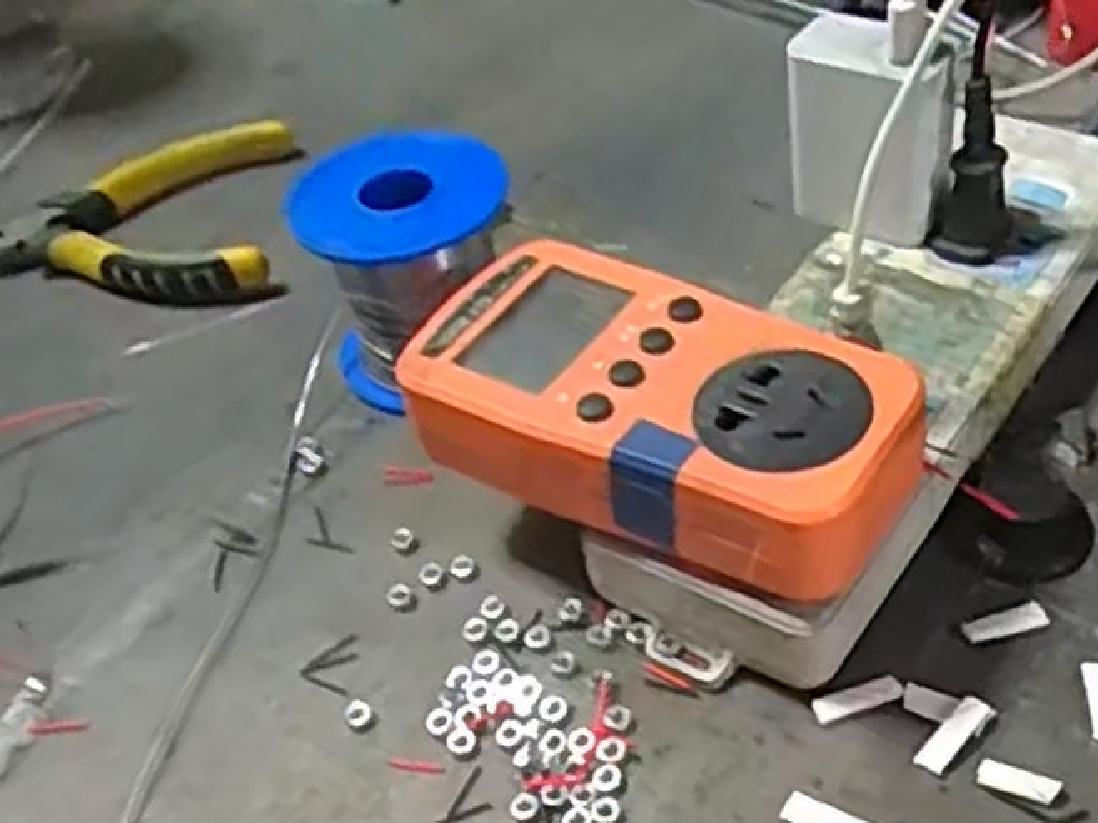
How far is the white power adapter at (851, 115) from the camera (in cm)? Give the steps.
Edge pixels: (871, 18), (871, 239)
Real span ~ 6.6 cm
Span in the image = 239 - 18 = 221 px
Focal length ~ 1290 px
Distance from the camera = focal length * real span / span in the image = 1290 * 6.6 / 221 = 38.5 cm
